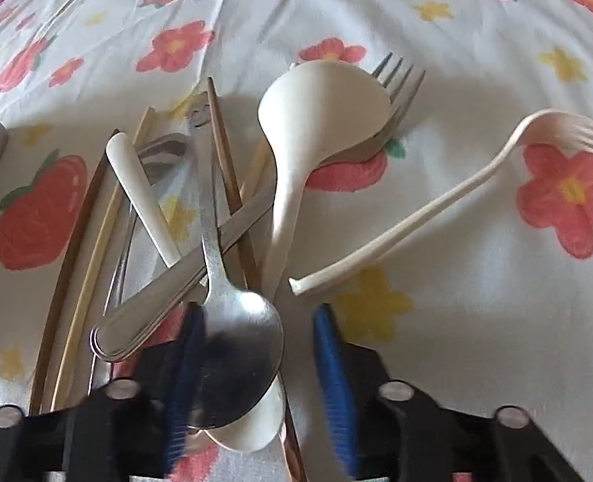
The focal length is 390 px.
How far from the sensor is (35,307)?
0.161m

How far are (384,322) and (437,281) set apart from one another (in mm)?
24

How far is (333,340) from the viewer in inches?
3.99

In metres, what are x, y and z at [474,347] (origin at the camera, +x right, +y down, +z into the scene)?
(0.060, 0.036, 0.119)

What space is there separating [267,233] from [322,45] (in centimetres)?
11.6

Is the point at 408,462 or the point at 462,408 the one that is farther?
the point at 462,408

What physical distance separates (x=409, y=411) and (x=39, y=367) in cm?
15.9

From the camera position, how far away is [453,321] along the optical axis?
12.5cm

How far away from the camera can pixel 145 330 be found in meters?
0.132

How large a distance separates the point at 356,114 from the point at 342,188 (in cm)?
3.0

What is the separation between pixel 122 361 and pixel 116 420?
0.269 feet

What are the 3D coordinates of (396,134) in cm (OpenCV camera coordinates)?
(4.3, -4.5, 16.1)

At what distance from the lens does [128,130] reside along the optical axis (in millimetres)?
199

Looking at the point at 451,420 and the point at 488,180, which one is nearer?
the point at 451,420

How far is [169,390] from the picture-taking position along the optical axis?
0.077m

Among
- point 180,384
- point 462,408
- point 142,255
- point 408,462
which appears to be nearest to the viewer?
point 408,462

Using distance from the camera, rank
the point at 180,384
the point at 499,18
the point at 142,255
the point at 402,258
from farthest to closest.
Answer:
the point at 499,18 → the point at 142,255 → the point at 402,258 → the point at 180,384

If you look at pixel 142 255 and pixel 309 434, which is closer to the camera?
pixel 309 434

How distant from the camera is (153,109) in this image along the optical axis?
20.2 centimetres

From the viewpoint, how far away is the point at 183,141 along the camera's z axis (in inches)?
7.27

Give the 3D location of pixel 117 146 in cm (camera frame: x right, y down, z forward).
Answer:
(-8.2, -4.3, 16.4)

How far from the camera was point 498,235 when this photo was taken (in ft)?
0.438

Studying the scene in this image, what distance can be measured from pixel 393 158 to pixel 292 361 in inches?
3.51
